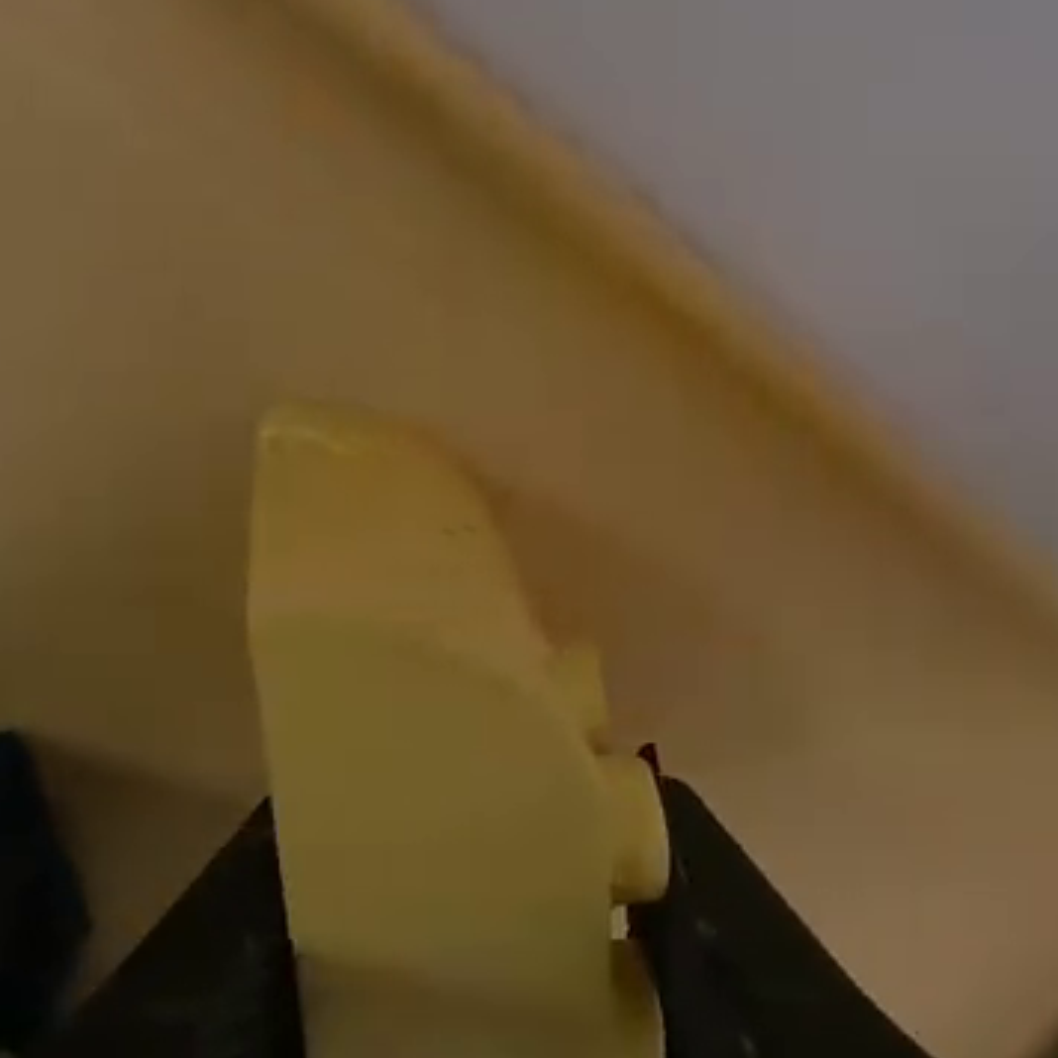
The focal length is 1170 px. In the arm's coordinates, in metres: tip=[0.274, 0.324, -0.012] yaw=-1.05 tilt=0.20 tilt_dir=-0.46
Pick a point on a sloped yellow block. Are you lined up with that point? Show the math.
Sloped yellow block: pixel (414, 803)
Where the gripper would land: (471, 848)
Gap right in the image ≈ -0.007 m
Gap up in the image ≈ 0.019 m
Image right, in the arm's axes = (cos(yaw), sin(yaw)) = (cos(-1.05), sin(-1.05)) = (0.498, -0.867)
Image up, in the arm's axes = (-sin(yaw), cos(yaw)) = (0.867, 0.498)
Move = gap right × image right + gap up × image up = -0.007 × (0.498, -0.867) + 0.019 × (0.867, 0.498) = (0.013, 0.016) m
New position = tip + move = (0.274, 0.324) + (0.013, 0.016) = (0.287, 0.340) m
Distance to move = √(0.013² + 0.016²) = 0.021 m
Lined up (within 0.02 m)? 0.021 ≥ 0.02, so no
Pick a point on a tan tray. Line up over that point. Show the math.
Tan tray: pixel (482, 102)
Where the gripper would land: (471, 848)
Gap right in the image ≈ 0.002 m
Gap up in the image ≈ 0.059 m
Image right, in the arm's axes = (cos(yaw), sin(yaw)) = (cos(-1.05), sin(-1.05)) = (0.498, -0.867)
Image up, in the arm's axes = (-sin(yaw), cos(yaw)) = (0.867, 0.498)
Move = gap right × image right + gap up × image up = 0.002 × (0.498, -0.867) + 0.059 × (0.867, 0.498) = (0.052, 0.028) m
New position = tip + move = (0.274, 0.324) + (0.052, 0.028) = (0.326, 0.352) m
Distance to move = √(0.052² + 0.028²) = 0.059 m
Lined up before moving (within 0.02 m)? 0.059 ≥ 0.02, so no
